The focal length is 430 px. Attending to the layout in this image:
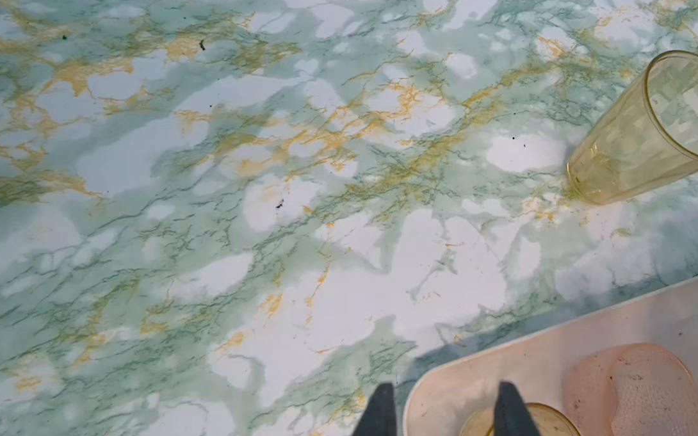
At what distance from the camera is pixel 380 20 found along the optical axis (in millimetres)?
420

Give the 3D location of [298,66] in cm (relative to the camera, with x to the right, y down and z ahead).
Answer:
(-4.4, -13.3, 40.4)

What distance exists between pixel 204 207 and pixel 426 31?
25.7cm

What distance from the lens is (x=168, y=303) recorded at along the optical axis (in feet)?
1.159

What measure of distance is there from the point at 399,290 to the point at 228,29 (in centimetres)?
27.1

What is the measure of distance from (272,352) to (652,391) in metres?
0.262

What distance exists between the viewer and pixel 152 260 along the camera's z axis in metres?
0.361

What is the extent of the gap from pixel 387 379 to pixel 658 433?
0.184 metres

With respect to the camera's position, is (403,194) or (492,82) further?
(492,82)

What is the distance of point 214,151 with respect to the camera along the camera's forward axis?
382 millimetres

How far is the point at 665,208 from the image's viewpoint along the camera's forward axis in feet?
1.235

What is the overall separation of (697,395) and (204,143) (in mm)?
404

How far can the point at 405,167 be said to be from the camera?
382 millimetres

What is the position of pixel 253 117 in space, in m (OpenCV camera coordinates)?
(-0.077, -0.083, 0.391)

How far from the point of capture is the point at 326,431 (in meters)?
0.332

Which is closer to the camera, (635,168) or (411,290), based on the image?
(635,168)

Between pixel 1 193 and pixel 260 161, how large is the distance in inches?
6.83

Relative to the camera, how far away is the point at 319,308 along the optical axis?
0.353 m

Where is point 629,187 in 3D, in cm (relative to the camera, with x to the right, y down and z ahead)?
(22.7, -2.1, 31.0)

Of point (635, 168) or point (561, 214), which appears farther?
point (561, 214)

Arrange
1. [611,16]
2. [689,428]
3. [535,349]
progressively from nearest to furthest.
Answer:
[689,428] < [535,349] < [611,16]

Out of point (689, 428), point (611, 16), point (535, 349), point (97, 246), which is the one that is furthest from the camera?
point (611, 16)

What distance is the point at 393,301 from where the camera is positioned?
354 millimetres
